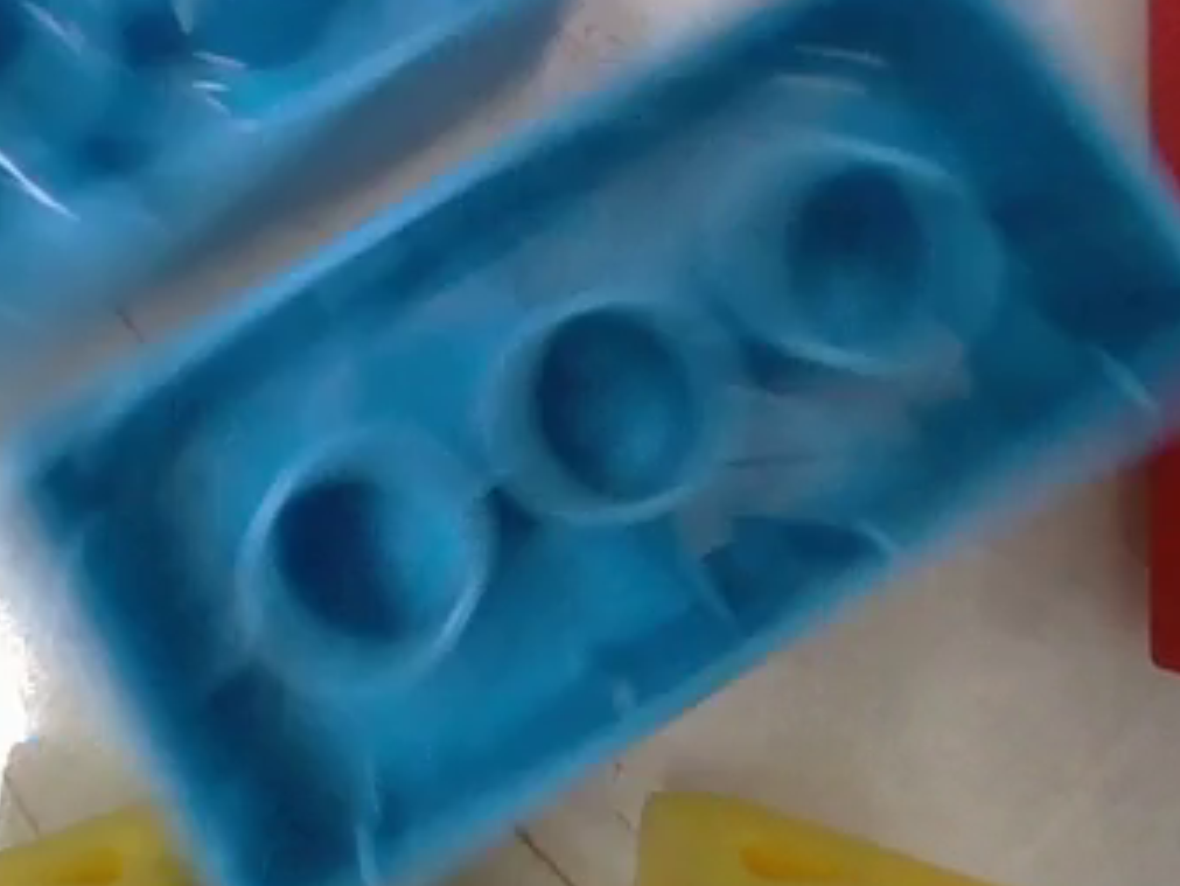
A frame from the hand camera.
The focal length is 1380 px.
Suppose a toy car drives from the small light blue lego near (831, 288) straight to the photo's right side. Does it have to cross the middle of the photo? no
To get the small light blue lego near (831, 288) out of the picture by the longest sideways route, do I slide it left or right? left
